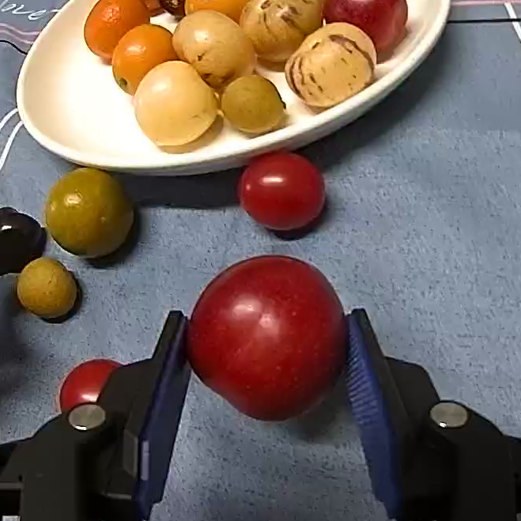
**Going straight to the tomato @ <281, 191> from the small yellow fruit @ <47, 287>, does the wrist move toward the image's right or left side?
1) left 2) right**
2) right

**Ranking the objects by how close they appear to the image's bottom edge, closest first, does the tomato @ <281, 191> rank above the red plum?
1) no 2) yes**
1) no

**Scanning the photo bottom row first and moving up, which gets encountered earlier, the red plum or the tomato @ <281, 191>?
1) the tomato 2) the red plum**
2) the red plum

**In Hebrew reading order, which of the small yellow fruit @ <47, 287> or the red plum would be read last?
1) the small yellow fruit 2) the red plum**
1) the small yellow fruit

